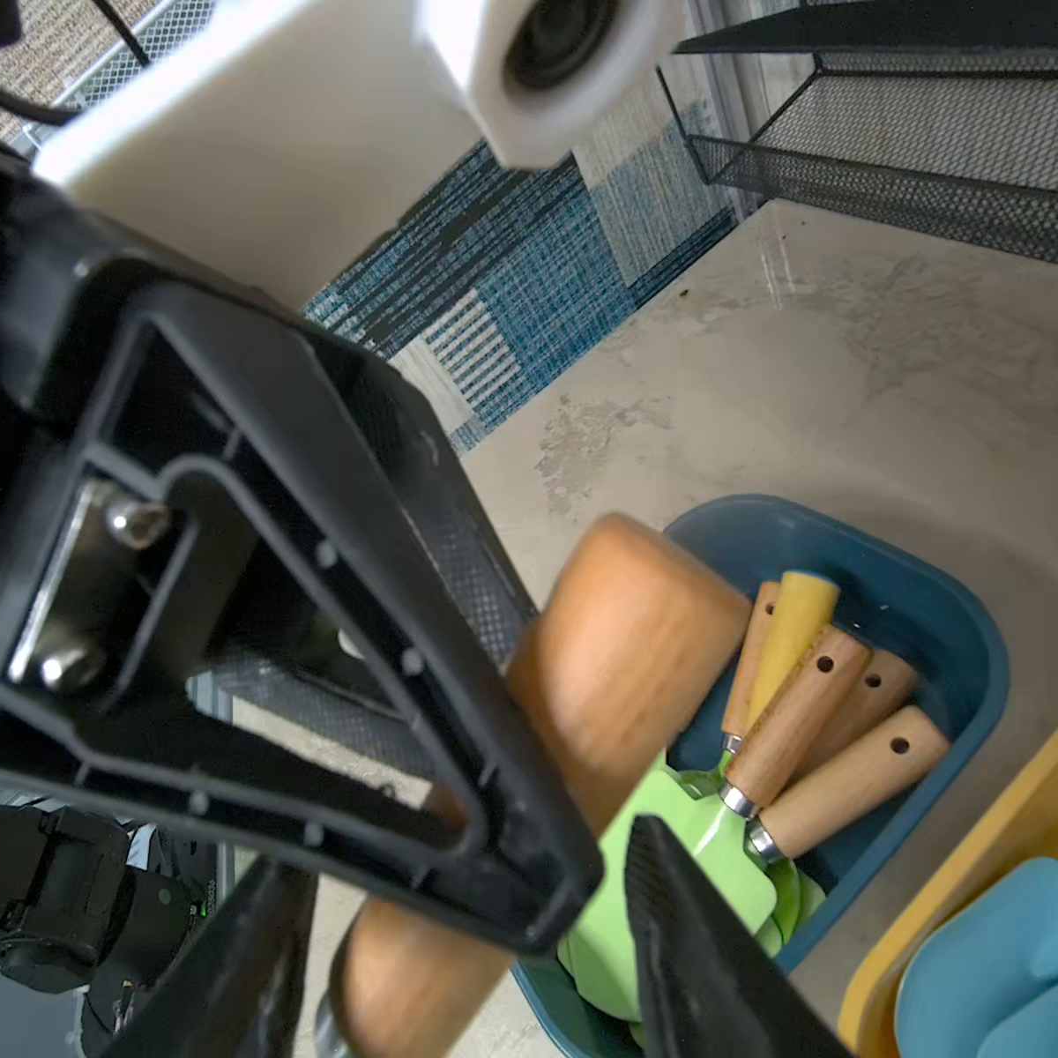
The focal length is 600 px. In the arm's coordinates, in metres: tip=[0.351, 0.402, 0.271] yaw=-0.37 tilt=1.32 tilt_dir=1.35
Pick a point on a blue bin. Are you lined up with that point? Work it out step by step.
Blue bin: pixel (912, 611)
Going straight down, the gripper lands at: (473, 863)
Error right in the image ≈ 0.124 m
Error up in the image ≈ 0.142 m
Image right, in the arm's axes = (cos(yaw), sin(yaw)) = (cos(-0.37), sin(-0.37)) = (0.932, -0.362)
Image up, in the arm's axes = (-sin(yaw), cos(yaw)) = (0.362, 0.932)
Move = error right × image right + error up × image up = 0.124 × (0.932, -0.362) + 0.142 × (0.362, 0.932) = (0.167, 0.087) m
Target = tip + move = (0.351, 0.402) + (0.167, 0.087) = (0.518, 0.489) m
Distance to move = √(0.167² + 0.087²) = 0.188 m
Lined up (within 0.02 m)? 0.188 ≥ 0.02, so no
